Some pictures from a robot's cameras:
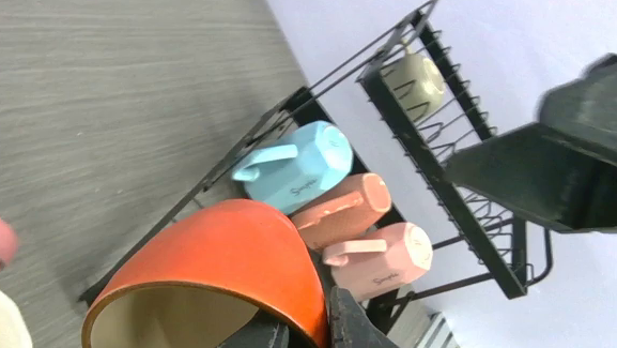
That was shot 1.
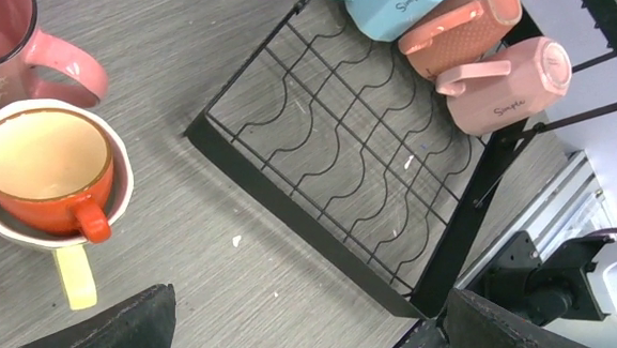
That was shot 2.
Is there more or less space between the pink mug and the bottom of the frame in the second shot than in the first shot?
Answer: more
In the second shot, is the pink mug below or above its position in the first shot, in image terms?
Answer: above
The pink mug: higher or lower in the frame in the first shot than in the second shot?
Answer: lower
